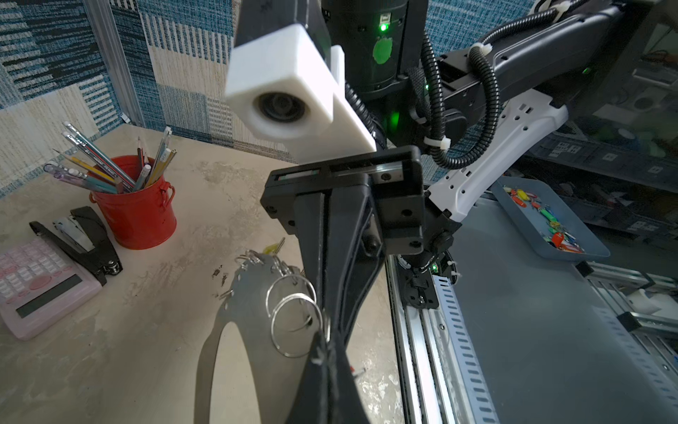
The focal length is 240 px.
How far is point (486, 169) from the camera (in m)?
0.366
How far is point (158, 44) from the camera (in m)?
0.575
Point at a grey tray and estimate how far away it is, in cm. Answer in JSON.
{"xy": [530, 223], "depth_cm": 62.6}
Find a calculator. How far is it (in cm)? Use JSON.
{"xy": [46, 284], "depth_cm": 32.0}
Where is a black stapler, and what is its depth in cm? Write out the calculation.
Position in the image: (83, 228)
Opposite edges: (68, 256), (98, 217)
Apparent span = √((98 - 68)² + (256 - 217)²) = 49 px
Real span ≈ 7.2 cm
Distance from the camera = focal length × real span / apparent span = 240 × 7.2 / 49 = 35.3 cm
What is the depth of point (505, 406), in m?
0.352
